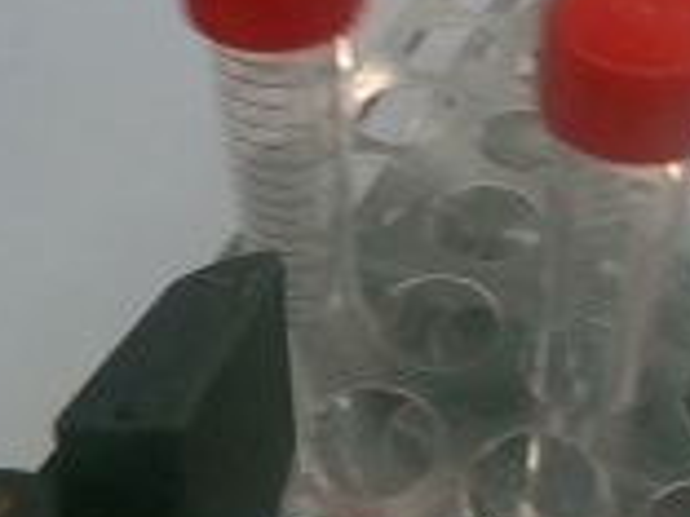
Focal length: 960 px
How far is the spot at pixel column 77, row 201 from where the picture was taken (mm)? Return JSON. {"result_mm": 285}
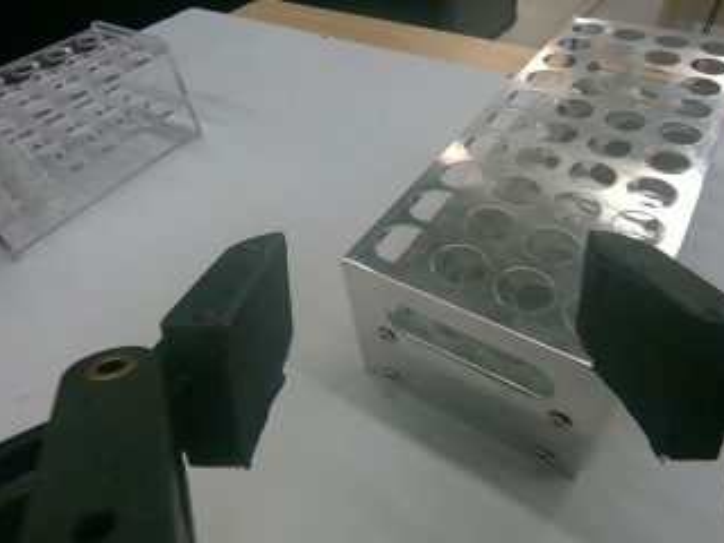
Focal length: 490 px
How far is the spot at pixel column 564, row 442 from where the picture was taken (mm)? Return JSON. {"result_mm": 169}
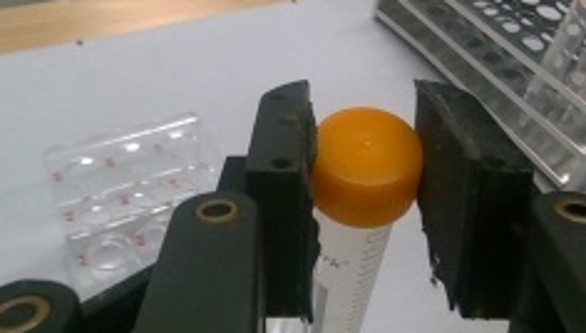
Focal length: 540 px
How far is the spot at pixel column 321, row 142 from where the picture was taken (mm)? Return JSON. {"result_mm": 94}
